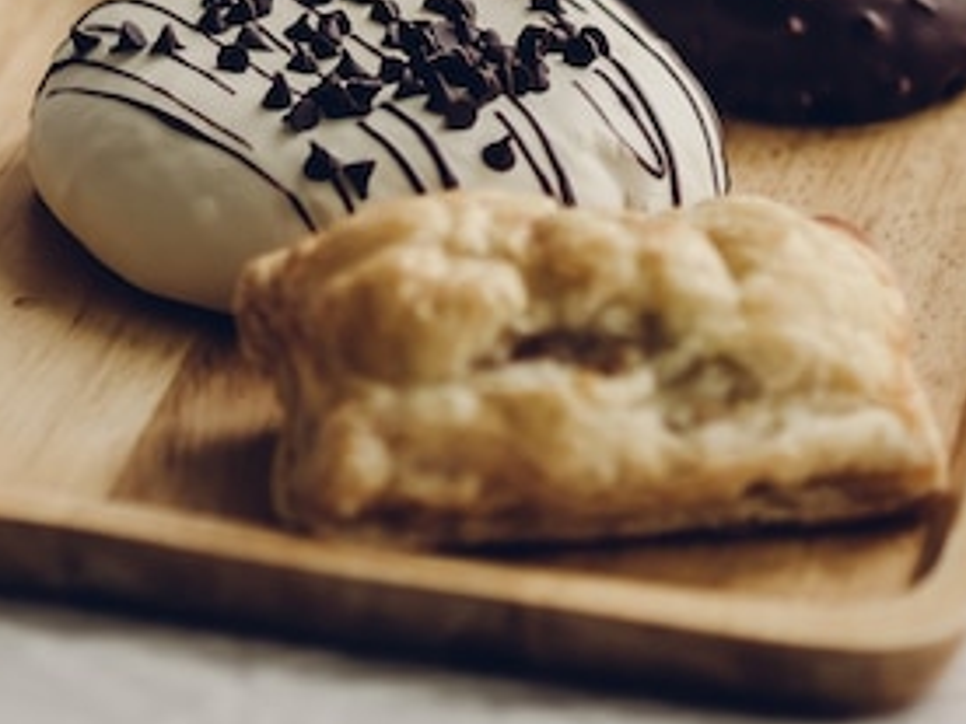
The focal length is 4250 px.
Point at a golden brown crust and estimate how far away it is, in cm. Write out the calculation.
Position in the image: (586, 375)
Edge pixels: (250, 355), (922, 389)
Size in pixels = sqrt((922 - 250)**2 + (389 - 355)**2) = 673 px
Physical size ~ 8.9 cm
Distance = focal length * physical size / size in pixels = 4250 * 8.9 / 673 = 56.2 cm
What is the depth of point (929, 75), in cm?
67.4
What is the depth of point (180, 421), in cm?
59.4
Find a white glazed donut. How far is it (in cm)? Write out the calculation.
Position in the image: (344, 92)
Edge pixels: (36, 120), (687, 71)
Size in pixels = sqrt((687 - 36)**2 + (120 - 71)**2) = 653 px
Physical size ~ 9.6 cm
Distance = focal length * physical size / size in pixels = 4250 * 9.6 / 653 = 62.5 cm
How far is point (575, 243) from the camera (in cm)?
56.9
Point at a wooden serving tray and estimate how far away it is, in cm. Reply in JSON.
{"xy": [166, 431], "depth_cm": 59.2}
